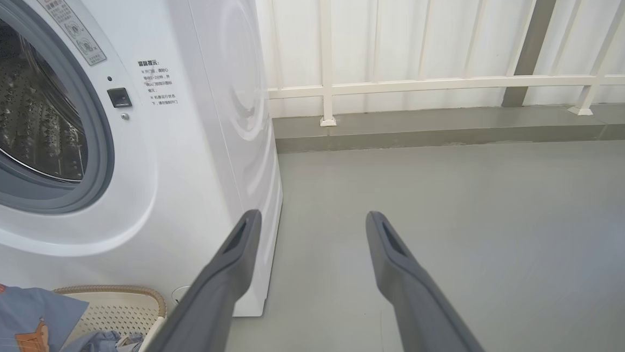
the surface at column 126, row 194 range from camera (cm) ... 37.6
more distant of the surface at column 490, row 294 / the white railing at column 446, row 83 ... white railing at column 446, row 83
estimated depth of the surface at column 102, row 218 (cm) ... 40.1
